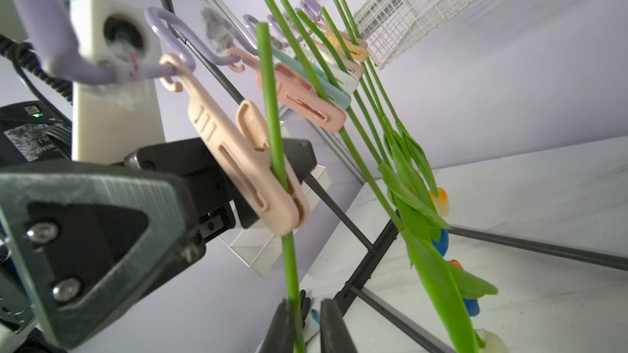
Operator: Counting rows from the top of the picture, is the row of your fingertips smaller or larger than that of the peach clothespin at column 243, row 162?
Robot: larger
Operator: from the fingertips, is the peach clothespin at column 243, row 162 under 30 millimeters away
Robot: no
